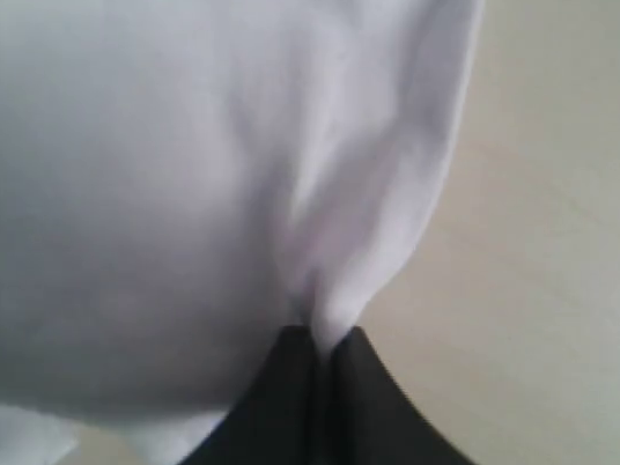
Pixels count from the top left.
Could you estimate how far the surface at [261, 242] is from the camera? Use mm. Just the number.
116

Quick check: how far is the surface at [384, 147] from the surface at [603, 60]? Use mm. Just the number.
43

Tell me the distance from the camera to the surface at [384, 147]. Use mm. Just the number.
111

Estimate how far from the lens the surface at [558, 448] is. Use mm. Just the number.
134

